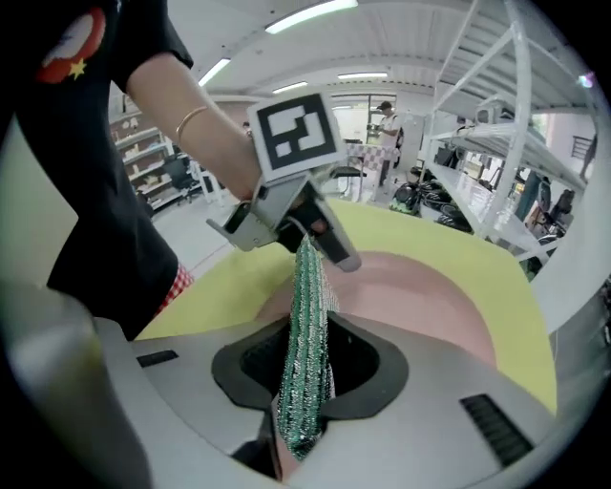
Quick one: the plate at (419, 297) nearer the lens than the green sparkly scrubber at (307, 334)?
Nope.
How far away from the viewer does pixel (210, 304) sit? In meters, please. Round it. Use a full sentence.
Pixel (210, 304) sits 0.17 meters from the camera.
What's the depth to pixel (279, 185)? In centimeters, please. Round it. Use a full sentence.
Pixel (279, 185) appears at a camera distance of 10 centimeters.
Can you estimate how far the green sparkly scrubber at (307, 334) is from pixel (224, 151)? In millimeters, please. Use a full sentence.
Taking depth into account, pixel (224, 151) and the green sparkly scrubber at (307, 334) are 165 millimeters apart.
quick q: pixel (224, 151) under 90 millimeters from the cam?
Nope.
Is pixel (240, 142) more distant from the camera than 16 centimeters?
Nope.
